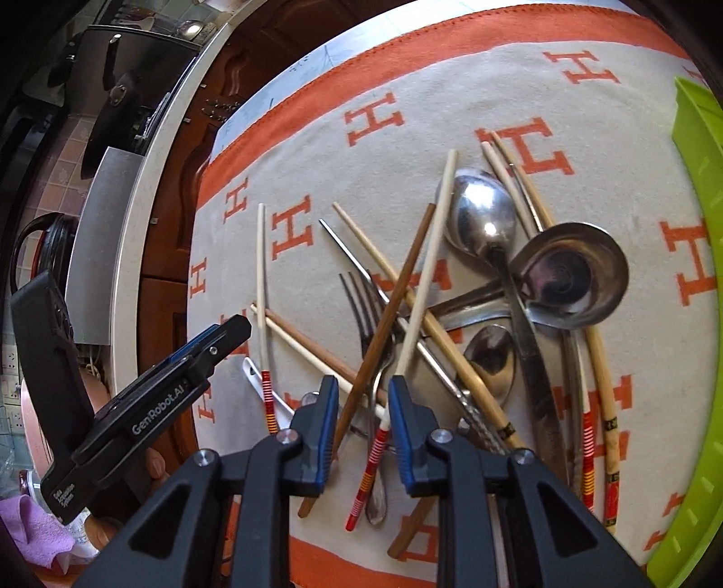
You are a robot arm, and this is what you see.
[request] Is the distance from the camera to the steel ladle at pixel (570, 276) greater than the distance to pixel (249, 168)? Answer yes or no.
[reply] No.
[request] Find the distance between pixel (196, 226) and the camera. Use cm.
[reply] Somewhere near 32.1 cm.
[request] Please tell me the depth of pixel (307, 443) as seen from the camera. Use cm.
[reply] Maybe 7.9 cm.
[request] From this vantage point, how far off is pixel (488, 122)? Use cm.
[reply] The camera is 12.7 cm from pixel (488, 122).
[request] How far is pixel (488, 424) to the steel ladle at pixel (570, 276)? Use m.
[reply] Just about 0.074 m.
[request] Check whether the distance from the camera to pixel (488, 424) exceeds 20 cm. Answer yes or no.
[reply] No.
